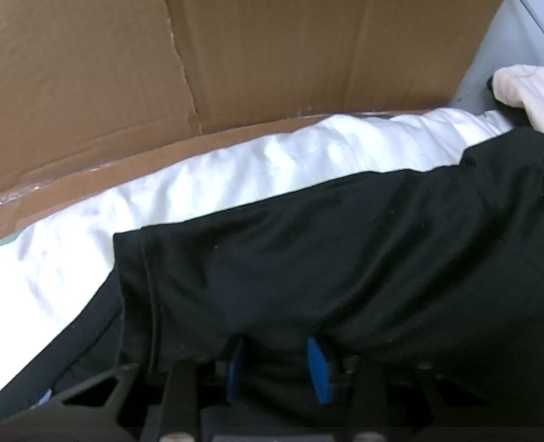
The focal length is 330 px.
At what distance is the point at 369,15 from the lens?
0.154 meters

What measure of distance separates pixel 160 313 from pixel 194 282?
2.2 centimetres

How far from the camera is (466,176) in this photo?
161 mm

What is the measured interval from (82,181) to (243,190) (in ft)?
0.473

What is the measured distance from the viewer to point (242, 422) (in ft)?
0.358

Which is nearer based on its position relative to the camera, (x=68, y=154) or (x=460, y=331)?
(x=460, y=331)

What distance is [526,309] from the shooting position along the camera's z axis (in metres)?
0.123

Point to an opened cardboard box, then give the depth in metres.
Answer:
(144, 67), 0.176 metres

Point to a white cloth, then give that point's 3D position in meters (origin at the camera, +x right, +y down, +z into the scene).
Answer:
[233, 169], at (-0.023, -0.031, 0.190)

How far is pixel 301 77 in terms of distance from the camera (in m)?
0.192

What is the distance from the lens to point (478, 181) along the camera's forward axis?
0.158 metres

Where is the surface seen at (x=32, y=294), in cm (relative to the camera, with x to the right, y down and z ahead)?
(-14.5, 3.9, 15.4)

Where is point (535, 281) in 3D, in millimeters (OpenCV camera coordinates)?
(139, 27, 128)

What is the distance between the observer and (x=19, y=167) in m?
0.217

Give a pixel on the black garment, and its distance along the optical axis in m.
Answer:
(365, 266), 0.141 m

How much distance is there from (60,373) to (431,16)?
279 mm

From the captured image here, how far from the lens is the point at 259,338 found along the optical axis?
0.132m

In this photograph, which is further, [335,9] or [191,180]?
[191,180]

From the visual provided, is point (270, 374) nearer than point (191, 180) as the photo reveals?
Yes

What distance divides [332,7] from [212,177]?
0.121 metres
